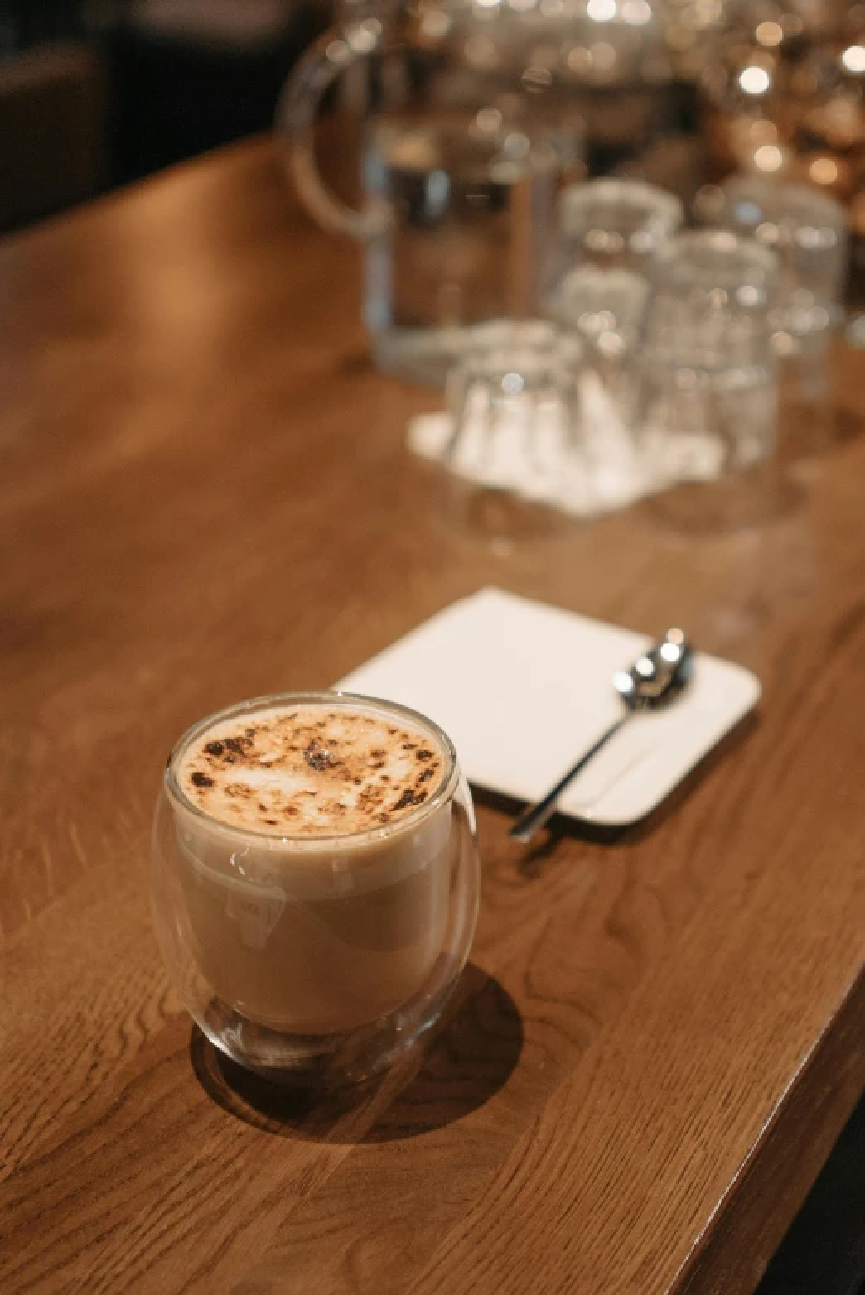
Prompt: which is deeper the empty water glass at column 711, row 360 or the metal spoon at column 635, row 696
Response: The empty water glass.

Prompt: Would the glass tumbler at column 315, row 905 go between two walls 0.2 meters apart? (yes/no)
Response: Yes.

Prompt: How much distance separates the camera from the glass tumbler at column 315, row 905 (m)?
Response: 0.596 meters.

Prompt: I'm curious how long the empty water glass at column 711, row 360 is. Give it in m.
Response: 0.102 meters.

